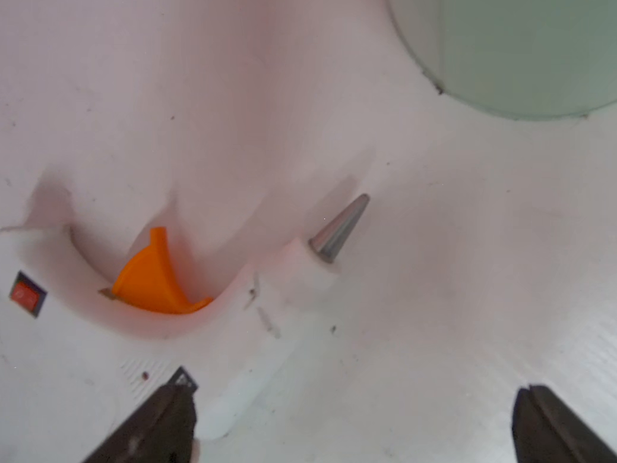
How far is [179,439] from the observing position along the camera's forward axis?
0.099 metres

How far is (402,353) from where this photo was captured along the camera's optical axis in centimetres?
14.4

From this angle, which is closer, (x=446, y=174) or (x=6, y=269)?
(x=446, y=174)

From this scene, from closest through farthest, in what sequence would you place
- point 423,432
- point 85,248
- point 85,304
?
point 423,432, point 85,304, point 85,248

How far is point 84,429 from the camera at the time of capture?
19.6 cm

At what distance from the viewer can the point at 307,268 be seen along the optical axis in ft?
0.426

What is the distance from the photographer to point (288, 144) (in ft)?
0.500

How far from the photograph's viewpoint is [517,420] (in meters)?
0.095

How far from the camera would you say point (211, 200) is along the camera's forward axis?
0.166 meters

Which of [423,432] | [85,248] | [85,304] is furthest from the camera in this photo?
[85,248]

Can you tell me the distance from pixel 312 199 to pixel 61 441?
0.151 metres

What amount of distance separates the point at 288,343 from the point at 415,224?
0.057 metres

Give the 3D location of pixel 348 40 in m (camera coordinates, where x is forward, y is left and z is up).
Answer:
(0.141, -0.015, 0.066)

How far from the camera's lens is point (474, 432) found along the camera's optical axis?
13.8 centimetres

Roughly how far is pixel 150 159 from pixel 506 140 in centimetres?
14.0

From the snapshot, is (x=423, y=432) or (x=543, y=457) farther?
(x=423, y=432)

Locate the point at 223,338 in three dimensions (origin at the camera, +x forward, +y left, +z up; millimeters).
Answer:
(143, 27, -32)

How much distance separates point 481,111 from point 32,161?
19.5cm

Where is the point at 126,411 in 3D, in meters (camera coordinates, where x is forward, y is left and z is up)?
(0.160, 0.063, -0.058)

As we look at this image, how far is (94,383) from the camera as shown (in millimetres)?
193

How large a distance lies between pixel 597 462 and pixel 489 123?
9.3 cm

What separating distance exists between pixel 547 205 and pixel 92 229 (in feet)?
0.598

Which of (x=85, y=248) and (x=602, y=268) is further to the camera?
(x=85, y=248)
